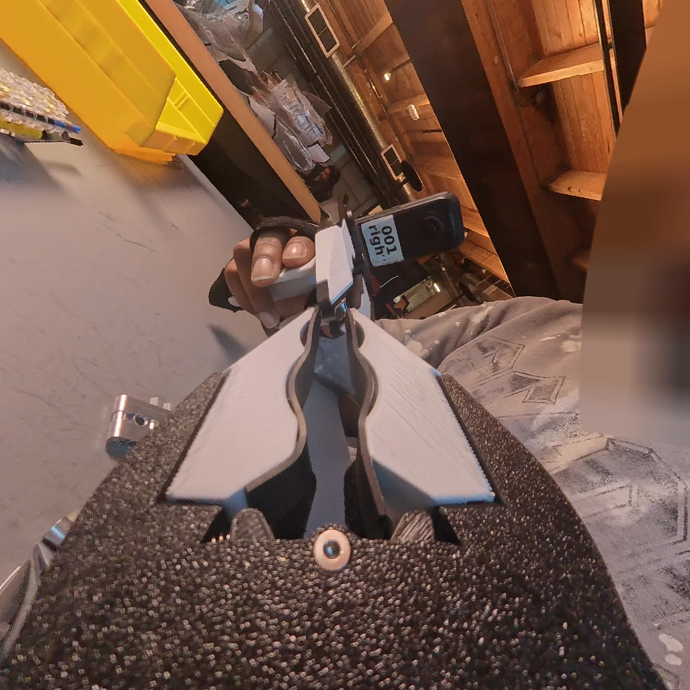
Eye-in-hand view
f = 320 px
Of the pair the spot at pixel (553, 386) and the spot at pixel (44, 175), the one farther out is the spot at pixel (553, 386).
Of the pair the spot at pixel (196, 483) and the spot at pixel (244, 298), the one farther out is the spot at pixel (244, 298).
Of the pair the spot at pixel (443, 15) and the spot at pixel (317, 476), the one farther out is the spot at pixel (443, 15).
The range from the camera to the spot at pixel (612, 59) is 2.339 meters.
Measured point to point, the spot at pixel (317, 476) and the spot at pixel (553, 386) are 0.231 meters apart.
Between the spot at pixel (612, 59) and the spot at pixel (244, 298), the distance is 3.477 meters.
